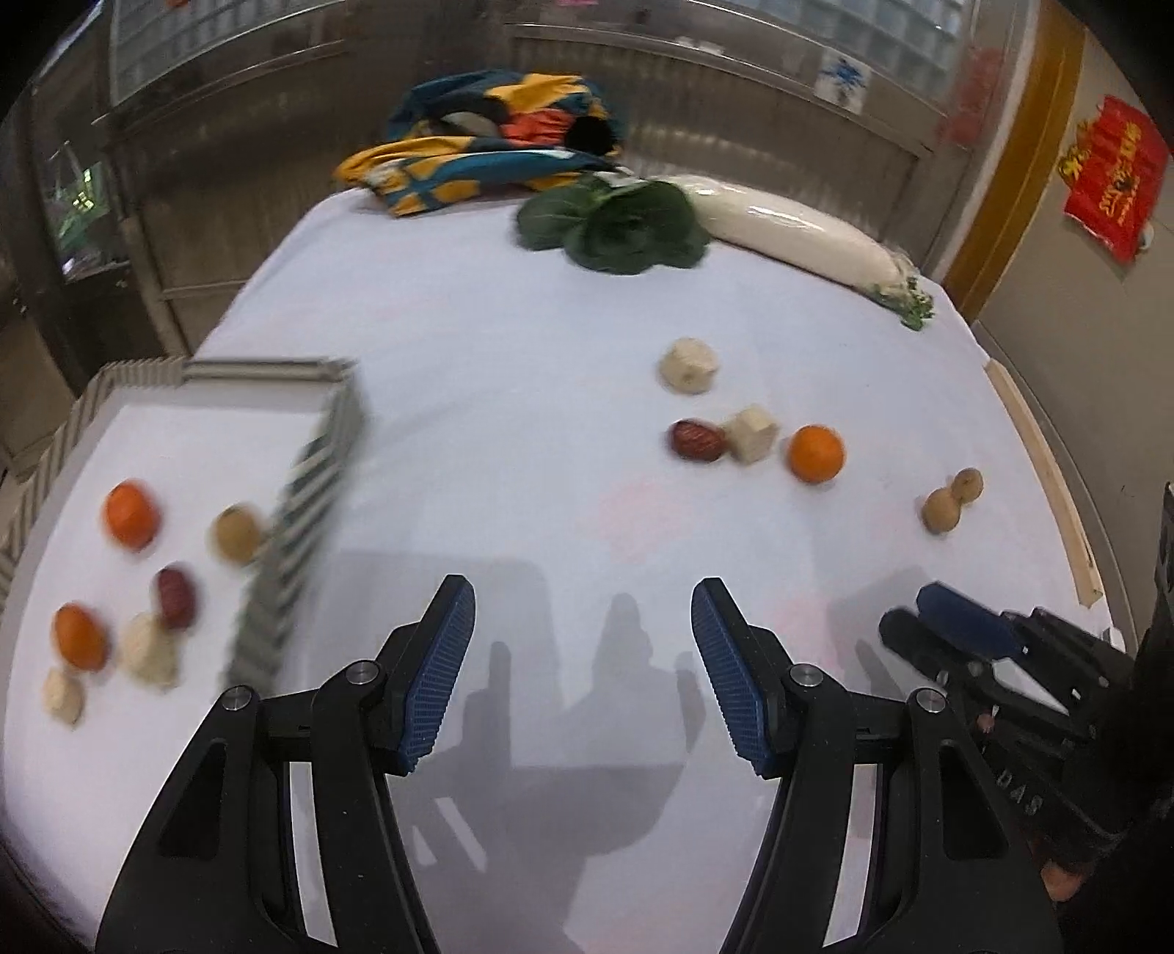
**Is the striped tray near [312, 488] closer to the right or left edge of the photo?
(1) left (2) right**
(1) left

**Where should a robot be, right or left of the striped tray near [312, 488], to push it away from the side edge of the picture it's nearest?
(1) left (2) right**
(1) left

